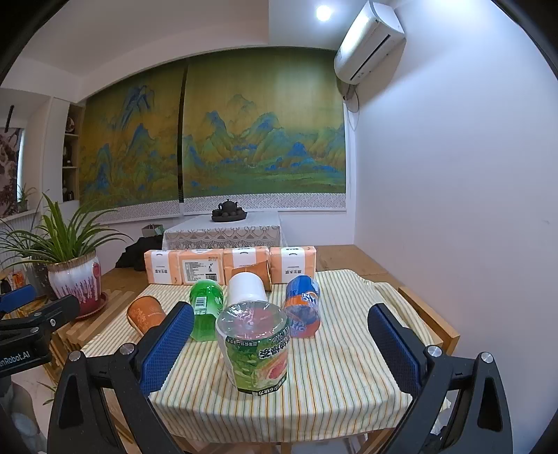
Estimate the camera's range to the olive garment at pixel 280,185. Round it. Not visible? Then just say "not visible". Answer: not visible
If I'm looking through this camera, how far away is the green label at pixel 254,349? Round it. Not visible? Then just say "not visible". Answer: 0.2 m
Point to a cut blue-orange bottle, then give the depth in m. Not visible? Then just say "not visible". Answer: 302,307, 0.3 m
